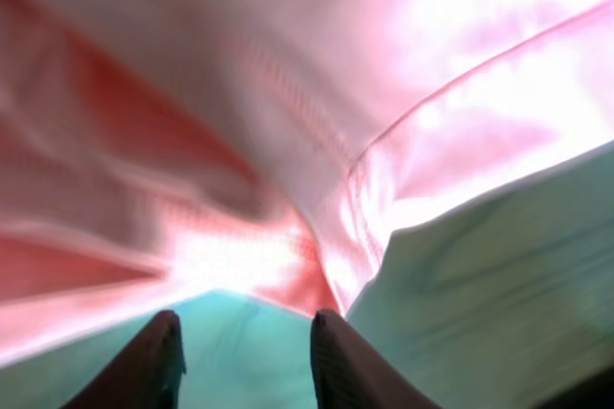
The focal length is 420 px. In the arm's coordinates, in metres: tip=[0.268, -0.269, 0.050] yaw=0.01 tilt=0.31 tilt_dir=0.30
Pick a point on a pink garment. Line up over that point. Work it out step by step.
Pink garment: at (150, 128)
Spot straight below the gripper: (194, 219)
Error right in the picture ≈ -0.014 m
Error up in the picture ≈ 0.034 m
Picture right, in the arm's axes = (cos(yaw), sin(yaw)) = (cos(0.01), sin(0.01)) = (1.000, 0.010)
Picture up, in the arm's axes = (-sin(yaw), cos(yaw)) = (-0.010, 1.000)
Move = error right × picture right + error up × picture up = -0.014 × (1.000, 0.010) + 0.034 × (-0.010, 1.000) = (-0.014, 0.034) m
Target = tip + move = (0.268, -0.269) + (-0.014, 0.034) = (0.254, -0.235) m
Distance to move = √((-0.014)² + 0.034²) = 0.037 m
Already lined up (within 0.02 m)? 0.037 ≥ 0.02, so no
